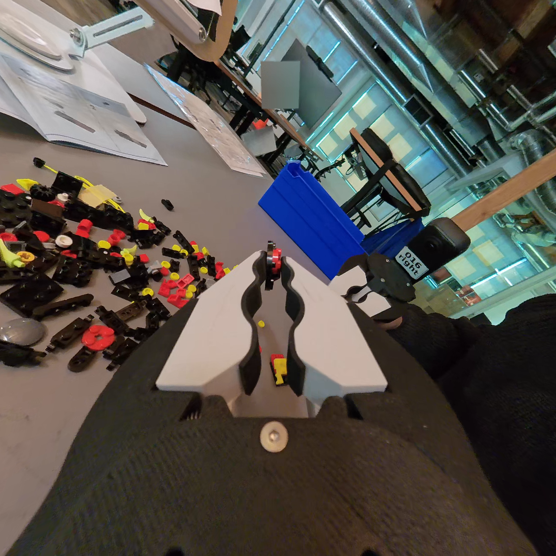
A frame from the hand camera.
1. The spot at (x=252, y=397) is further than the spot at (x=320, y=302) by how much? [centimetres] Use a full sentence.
In this image, the spot at (x=252, y=397) is behind the spot at (x=320, y=302) by roughly 11 cm.
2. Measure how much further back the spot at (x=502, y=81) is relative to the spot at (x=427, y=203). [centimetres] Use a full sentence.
From the viewpoint, the spot at (x=502, y=81) is farther than the spot at (x=427, y=203) by approximately 163 cm.
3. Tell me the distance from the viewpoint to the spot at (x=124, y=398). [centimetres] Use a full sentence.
The distance from the camera to the spot at (x=124, y=398) is 6 cm.
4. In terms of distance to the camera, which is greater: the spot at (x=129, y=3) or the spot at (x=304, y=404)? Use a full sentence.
Comparing the spot at (x=129, y=3) with the spot at (x=304, y=404), the object at greater depth is the spot at (x=129, y=3).
